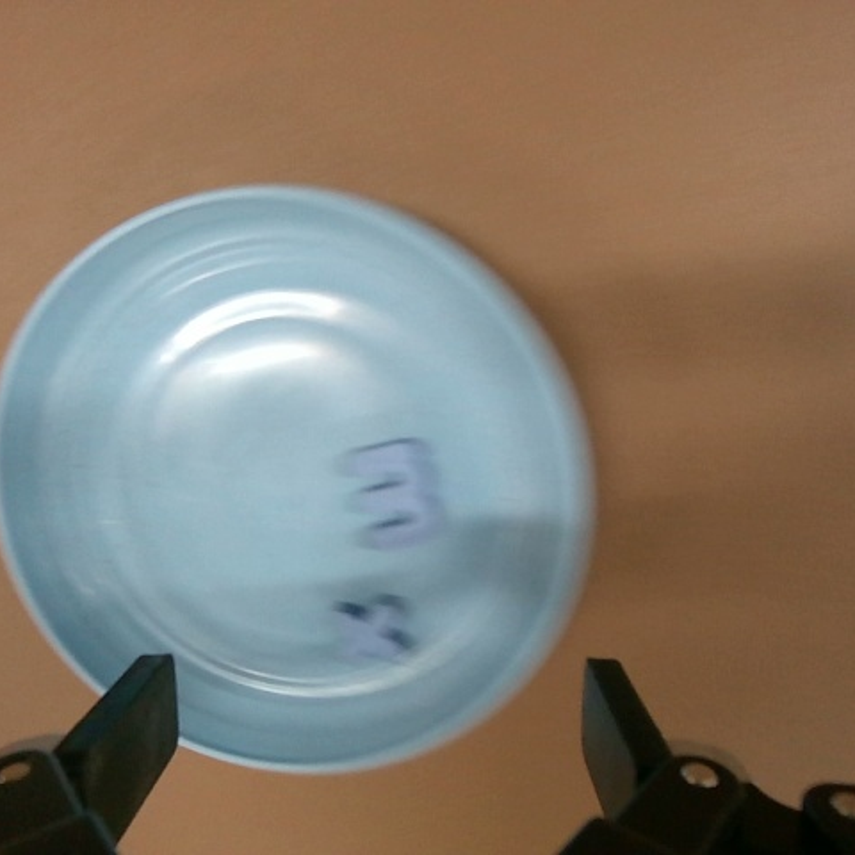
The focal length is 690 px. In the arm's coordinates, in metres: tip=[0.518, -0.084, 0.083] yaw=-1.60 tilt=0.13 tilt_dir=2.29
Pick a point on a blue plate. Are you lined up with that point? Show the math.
Blue plate: pixel (293, 462)
Going straight down, the gripper lands at: (415, 569)
Error right in the image ≈ -0.042 m
Error up in the image ≈ 0.039 m
Image right, in the arm's axes = (cos(yaw), sin(yaw)) = (cos(-1.60), sin(-1.60)) = (-0.029, -1.000)
Image up, in the arm's axes = (-sin(yaw), cos(yaw)) = (1.000, -0.029)
Move = error right × image right + error up × image up = -0.042 × (-0.029, -1.000) + 0.039 × (1.000, -0.029) = (0.040, 0.041) m
Target = tip + move = (0.518, -0.084) + (0.040, 0.041) = (0.558, -0.043) m
Distance to move = √(0.040² + 0.041²) = 0.057 m
Lined up (within 0.02 m)? 0.057 ≥ 0.02, so no
